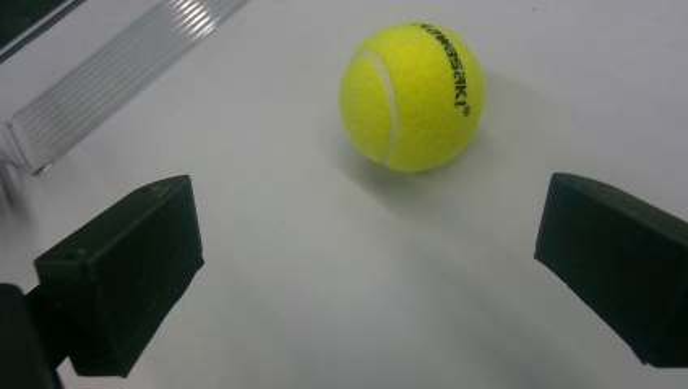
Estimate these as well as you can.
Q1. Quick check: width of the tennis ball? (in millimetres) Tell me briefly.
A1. Around 61mm, I'd say.

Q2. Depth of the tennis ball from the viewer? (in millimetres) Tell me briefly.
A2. The camera is 136mm from the tennis ball.

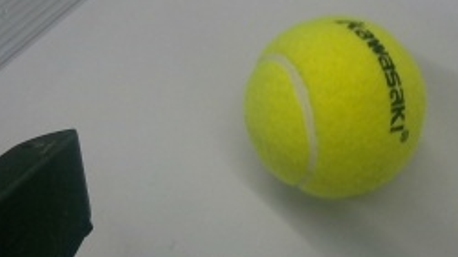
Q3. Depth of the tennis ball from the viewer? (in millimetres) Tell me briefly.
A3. The camera is 121mm from the tennis ball.

